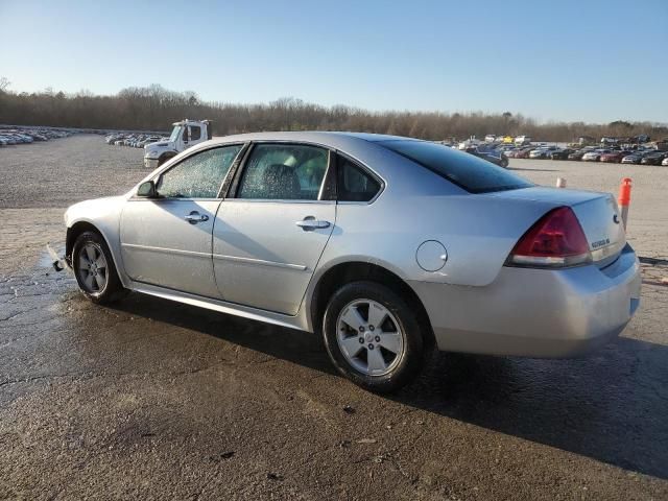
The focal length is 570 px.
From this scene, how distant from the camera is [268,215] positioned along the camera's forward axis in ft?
12.3

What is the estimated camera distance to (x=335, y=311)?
3.46m

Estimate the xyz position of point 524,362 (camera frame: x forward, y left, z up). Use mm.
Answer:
(3992, -1341, -790)

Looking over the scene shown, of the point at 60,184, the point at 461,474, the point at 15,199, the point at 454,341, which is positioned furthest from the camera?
the point at 60,184

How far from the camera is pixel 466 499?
2416mm

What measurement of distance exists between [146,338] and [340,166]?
6.73 ft

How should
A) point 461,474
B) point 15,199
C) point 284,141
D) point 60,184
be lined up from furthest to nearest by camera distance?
point 60,184 → point 15,199 → point 284,141 → point 461,474

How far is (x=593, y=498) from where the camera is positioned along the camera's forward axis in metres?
2.44

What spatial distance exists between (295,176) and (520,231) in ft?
5.13

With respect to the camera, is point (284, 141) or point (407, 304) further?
point (284, 141)

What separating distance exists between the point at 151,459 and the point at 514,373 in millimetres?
2352

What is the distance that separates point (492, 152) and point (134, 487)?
129ft

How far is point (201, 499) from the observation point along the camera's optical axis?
239cm

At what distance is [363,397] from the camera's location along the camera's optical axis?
3.39m

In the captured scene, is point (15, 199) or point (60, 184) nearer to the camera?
point (15, 199)

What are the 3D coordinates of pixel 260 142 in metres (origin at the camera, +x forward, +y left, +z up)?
(4.10, 0.53, 0.78)

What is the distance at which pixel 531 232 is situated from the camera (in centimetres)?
288

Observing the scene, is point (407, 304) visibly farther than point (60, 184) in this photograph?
No

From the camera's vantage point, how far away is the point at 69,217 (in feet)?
17.3

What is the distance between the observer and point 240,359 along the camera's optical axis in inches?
156

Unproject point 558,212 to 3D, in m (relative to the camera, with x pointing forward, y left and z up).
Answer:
(2.93, -1.16, 0.20)

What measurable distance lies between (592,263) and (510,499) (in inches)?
51.1

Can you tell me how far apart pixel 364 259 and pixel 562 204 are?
3.62 ft
